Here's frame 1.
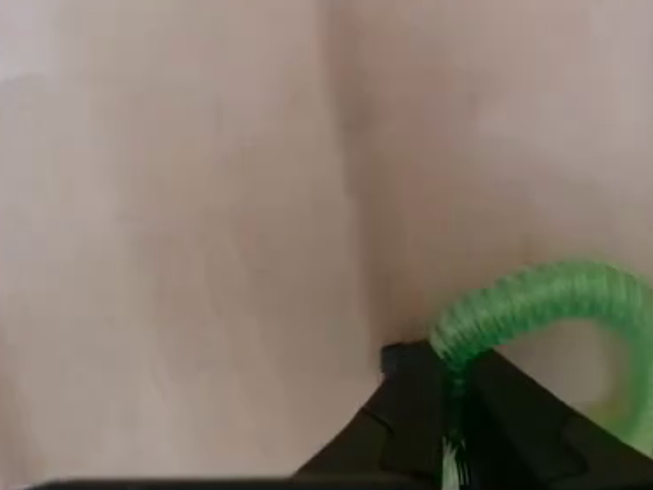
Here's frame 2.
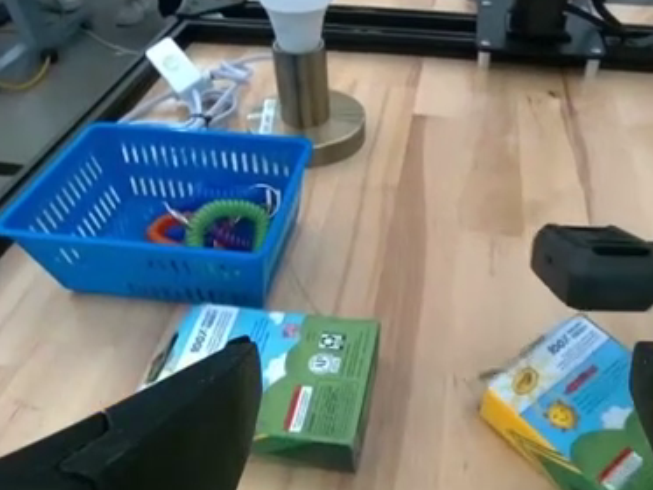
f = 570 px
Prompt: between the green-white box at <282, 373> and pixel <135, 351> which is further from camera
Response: pixel <135, 351>

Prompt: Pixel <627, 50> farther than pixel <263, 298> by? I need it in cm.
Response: 19.9

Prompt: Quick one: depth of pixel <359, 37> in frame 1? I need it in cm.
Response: 9.5

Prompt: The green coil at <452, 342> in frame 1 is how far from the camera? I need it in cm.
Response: 10.0

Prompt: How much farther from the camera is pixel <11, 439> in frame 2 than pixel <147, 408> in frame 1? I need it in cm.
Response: 18.0

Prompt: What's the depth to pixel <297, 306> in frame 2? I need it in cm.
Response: 34.4

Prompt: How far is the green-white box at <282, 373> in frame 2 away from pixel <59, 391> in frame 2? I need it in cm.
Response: 12.5

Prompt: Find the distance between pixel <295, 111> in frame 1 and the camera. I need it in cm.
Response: 9.9

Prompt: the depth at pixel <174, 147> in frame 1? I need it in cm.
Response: 10.3

